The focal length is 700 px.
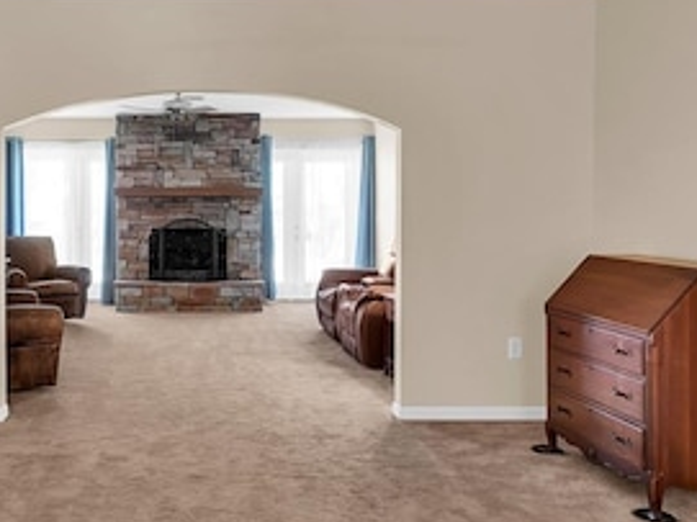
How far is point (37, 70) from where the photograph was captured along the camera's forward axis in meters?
3.87

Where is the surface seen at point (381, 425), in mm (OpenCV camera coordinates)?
(147, 949, 4344)

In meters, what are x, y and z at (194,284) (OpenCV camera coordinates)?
(-1.90, 0.28, 8.36)

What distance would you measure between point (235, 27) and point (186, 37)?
30 cm

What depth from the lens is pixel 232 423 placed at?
13.7 ft

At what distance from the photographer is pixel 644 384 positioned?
339 cm

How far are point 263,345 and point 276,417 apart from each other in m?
2.16

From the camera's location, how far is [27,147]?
323 inches

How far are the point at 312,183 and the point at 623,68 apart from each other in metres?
5.43

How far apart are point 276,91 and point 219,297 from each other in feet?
15.1

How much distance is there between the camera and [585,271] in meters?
4.16

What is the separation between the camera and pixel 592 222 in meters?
4.64

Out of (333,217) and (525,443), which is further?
(333,217)

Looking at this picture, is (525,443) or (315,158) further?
(315,158)

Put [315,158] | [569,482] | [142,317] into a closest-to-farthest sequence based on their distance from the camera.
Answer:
1. [569,482]
2. [142,317]
3. [315,158]

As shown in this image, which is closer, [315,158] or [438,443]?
[438,443]

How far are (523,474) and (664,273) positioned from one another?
3.75ft

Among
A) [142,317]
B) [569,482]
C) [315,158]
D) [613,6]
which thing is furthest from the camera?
[315,158]

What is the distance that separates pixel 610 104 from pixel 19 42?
11.5 ft

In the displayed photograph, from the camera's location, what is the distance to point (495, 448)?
4.09 metres

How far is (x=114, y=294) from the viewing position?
8.37 meters

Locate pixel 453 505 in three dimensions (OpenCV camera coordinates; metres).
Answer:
(0.41, 1.04, 3.30)

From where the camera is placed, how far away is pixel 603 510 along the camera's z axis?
340 centimetres
